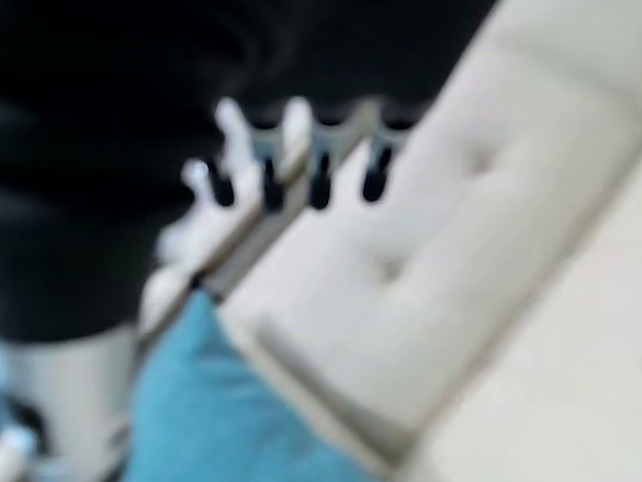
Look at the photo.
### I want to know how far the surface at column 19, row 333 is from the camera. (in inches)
2.3 inches

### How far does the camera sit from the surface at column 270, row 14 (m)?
0.053 meters

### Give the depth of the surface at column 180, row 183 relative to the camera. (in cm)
6.0 centimeters

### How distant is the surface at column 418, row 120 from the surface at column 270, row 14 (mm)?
54 millimeters

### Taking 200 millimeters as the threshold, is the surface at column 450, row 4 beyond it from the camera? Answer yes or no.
no

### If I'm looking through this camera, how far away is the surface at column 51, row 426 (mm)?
75 millimeters

